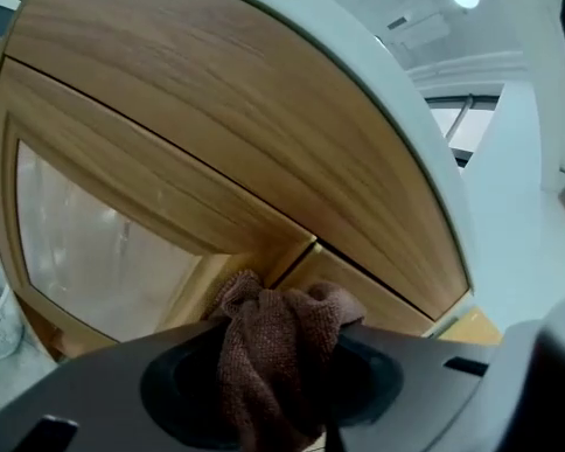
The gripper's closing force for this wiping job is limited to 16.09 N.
**Is pixel x=290, y=235 nearer to the camera than the spot @ x=182, y=120, or the other way round?**
The spot @ x=182, y=120.

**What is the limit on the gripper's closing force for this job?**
The gripper's closing force is limited to 16.09 N.

**distance camera pixel x=285, y=338
Give it in centimeters.**
7.8 cm.

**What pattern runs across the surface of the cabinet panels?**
Wood grain

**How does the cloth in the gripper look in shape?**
Crumpled and bunched up

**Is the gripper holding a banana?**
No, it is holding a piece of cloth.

**does pixel x=242, y=265 sit closer to the lens than the brown cloth @ x=270, y=376 does**
No.

**How far from the camera would you say pixel x=229, y=248 is? Give it in centimeters.**
9.1 cm.

